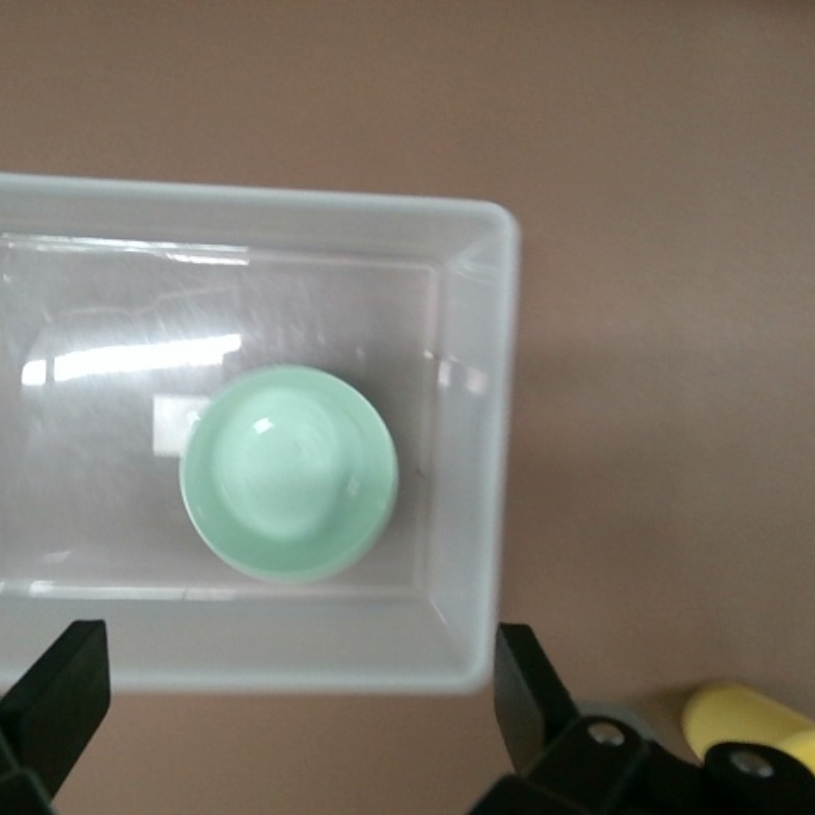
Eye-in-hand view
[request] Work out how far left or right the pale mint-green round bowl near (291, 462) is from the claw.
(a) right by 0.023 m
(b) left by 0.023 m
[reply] (b)
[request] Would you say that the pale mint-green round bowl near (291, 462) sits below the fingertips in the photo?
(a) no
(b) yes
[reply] (a)
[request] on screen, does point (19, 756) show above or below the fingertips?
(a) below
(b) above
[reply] (a)
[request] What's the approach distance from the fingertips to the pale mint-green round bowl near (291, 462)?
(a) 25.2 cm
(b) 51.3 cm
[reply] (a)
